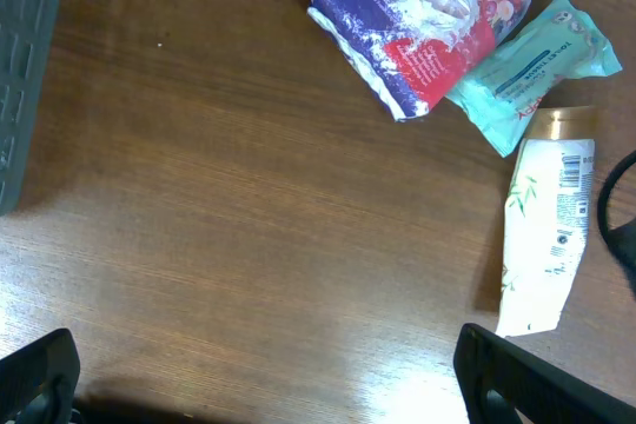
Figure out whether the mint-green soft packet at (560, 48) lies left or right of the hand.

right

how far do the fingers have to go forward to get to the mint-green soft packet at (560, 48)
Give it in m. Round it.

0.26

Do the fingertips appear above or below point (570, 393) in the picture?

above

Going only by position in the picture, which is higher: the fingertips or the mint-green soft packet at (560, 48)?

the mint-green soft packet at (560, 48)

